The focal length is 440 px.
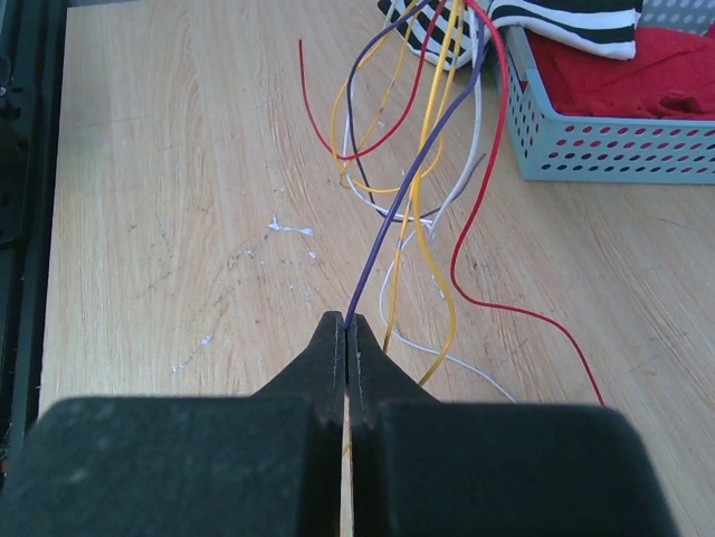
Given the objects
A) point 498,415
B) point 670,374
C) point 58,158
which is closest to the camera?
point 498,415

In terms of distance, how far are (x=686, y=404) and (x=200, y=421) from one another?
387 mm

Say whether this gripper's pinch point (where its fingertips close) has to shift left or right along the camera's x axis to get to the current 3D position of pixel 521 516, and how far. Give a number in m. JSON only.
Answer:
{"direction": "right", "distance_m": 0.017}

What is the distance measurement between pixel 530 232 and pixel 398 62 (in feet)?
0.855

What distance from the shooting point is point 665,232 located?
39.7 cm

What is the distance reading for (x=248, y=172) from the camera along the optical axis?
0.409 meters

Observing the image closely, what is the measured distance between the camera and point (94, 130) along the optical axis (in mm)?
429

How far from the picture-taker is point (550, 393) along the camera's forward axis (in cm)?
31.6

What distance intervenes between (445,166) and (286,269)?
18.6 cm

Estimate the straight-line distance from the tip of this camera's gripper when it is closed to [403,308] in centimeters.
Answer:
20.1

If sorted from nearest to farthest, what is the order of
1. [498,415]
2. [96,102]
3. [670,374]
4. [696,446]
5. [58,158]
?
[498,415] → [696,446] → [670,374] → [58,158] → [96,102]

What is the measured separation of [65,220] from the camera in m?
0.372

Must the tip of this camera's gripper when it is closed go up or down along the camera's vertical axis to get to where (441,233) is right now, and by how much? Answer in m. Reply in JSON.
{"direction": "up", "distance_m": 0.051}

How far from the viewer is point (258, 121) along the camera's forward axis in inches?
17.51

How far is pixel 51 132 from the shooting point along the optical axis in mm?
423

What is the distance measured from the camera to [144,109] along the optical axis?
17.59 inches

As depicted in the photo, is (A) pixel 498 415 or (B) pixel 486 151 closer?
(A) pixel 498 415

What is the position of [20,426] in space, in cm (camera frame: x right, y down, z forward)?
(-22.3, 10.2, 28.6)

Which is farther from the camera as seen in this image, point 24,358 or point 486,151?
point 486,151

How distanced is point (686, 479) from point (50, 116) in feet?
2.027

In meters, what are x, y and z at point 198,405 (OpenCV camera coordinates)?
(-0.013, 0.010, 0.034)

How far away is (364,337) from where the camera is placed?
11.8 centimetres

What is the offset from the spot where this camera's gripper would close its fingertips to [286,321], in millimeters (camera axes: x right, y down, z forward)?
(-50, 21, 186)

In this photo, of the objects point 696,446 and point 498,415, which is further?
point 696,446

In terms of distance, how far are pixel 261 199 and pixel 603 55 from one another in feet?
1.149

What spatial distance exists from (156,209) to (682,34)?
545 mm

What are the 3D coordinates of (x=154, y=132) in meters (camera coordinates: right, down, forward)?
(-0.203, -0.137, 0.431)
